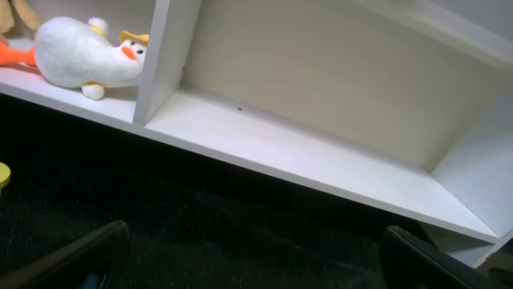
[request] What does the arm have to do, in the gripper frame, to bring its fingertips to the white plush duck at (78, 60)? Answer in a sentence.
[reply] The gripper should go 8.0 in left, 0.8 in up and 8.9 in forward.
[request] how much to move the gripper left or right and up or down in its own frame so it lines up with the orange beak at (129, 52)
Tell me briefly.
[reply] It's 6.0 in left and 1.0 in up.
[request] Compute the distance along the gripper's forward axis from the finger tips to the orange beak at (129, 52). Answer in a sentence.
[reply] To be level with the orange beak at (129, 52), the gripper must still advance 9.7 in.
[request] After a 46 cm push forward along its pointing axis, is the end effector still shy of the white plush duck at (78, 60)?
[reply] no
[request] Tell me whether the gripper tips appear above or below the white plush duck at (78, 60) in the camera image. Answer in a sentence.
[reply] The gripper tips appear below the white plush duck at (78, 60) in the camera image.
